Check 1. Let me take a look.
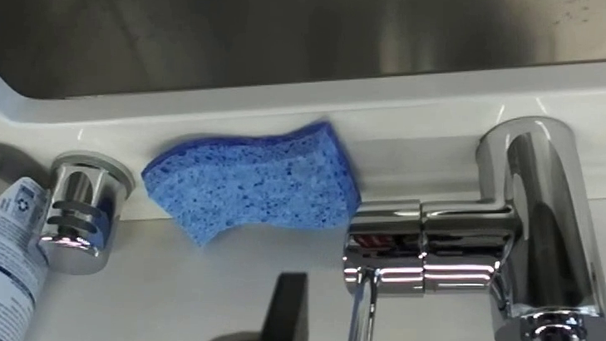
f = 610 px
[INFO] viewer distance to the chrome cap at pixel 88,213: 33.4 centimetres
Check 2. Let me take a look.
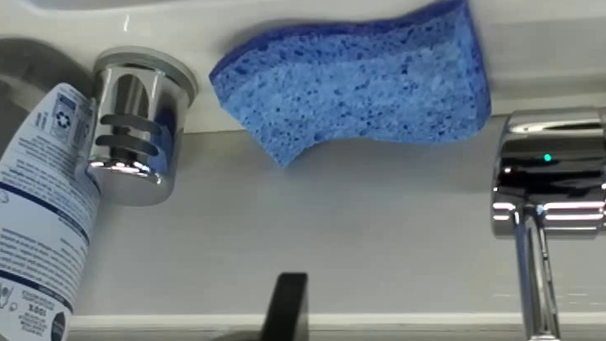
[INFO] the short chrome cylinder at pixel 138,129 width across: 3.5 centimetres
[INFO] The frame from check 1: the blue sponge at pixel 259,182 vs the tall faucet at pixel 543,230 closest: the tall faucet
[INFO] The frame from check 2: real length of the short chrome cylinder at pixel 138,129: 6.9 centimetres
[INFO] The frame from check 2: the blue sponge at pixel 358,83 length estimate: 10.9 centimetres
